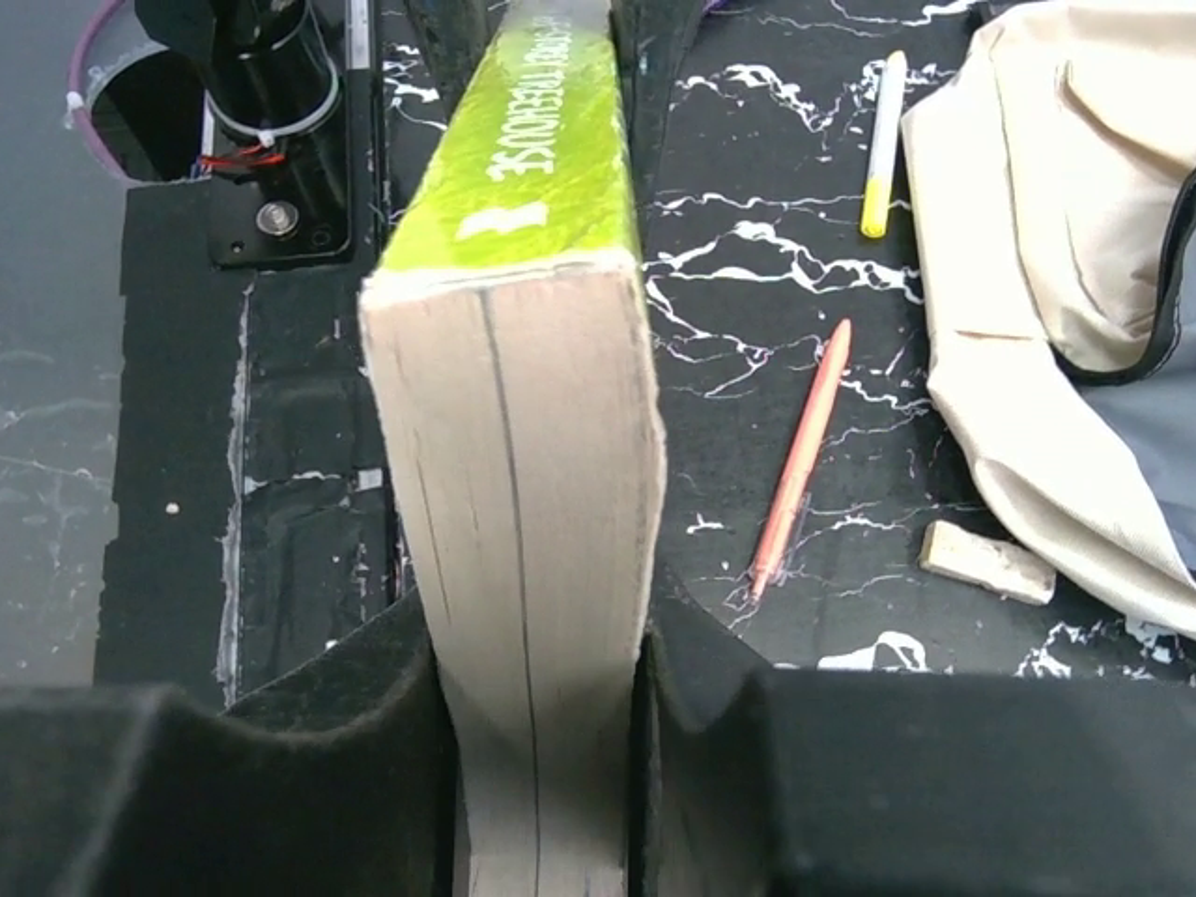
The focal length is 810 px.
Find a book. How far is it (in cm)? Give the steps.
Pixel: (507, 341)
Opposite edges: (391, 470), (661, 436)
Apparent size = √((661 − 391)² + (470 − 436)²) = 272 px
Actual size ≈ 2.5 cm
Distance = focal length × actual size / apparent size = 810 × 2.5 / 272 = 7.4 cm
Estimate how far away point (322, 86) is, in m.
0.40
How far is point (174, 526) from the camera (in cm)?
34.8
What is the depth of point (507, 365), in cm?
6.9
